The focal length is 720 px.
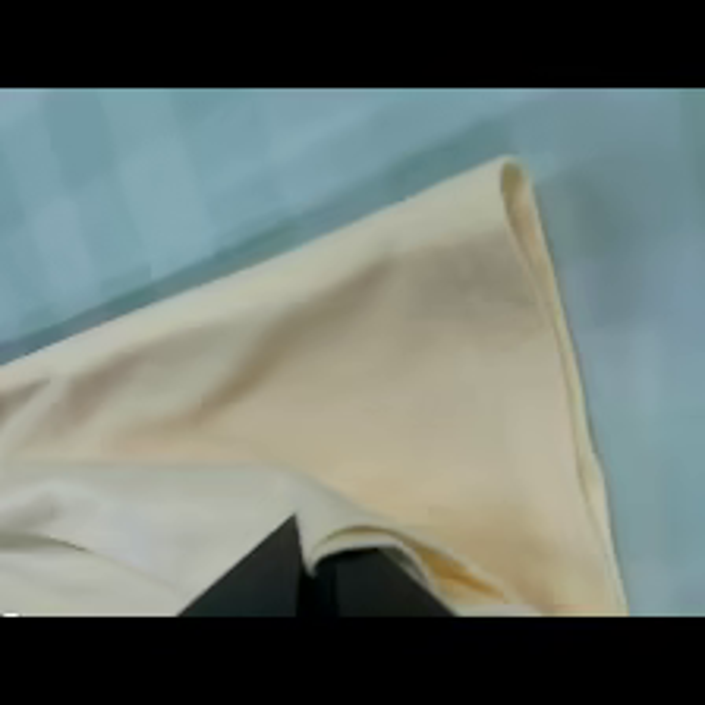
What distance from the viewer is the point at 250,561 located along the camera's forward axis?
155mm

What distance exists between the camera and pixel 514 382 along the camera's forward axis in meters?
0.21

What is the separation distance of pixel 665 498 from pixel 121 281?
0.23 metres

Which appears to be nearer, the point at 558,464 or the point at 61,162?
the point at 558,464

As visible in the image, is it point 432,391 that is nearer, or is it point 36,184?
point 432,391

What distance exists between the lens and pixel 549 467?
0.20 m

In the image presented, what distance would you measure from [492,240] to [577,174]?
0.03 meters

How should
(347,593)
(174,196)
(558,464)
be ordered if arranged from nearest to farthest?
(347,593) → (558,464) → (174,196)

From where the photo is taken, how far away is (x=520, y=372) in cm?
20.5

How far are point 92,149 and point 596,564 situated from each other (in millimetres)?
249

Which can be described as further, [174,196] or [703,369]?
[174,196]

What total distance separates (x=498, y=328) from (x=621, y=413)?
0.131 ft

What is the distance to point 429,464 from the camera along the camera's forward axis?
0.22 meters

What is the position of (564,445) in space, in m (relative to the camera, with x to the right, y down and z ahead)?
(0.072, 0.015, 0.200)

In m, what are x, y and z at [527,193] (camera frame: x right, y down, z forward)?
(0.058, -0.052, 0.190)

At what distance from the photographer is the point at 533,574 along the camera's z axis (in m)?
0.21

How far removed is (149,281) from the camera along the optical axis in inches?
11.84

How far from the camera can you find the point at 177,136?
0.883 feet

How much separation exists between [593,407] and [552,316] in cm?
2.7

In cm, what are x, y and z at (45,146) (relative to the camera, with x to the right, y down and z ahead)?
(-11.7, -11.0, 32.4)

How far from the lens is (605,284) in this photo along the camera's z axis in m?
0.18

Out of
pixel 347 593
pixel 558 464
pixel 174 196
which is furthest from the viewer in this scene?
pixel 174 196

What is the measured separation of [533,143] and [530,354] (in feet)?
0.18
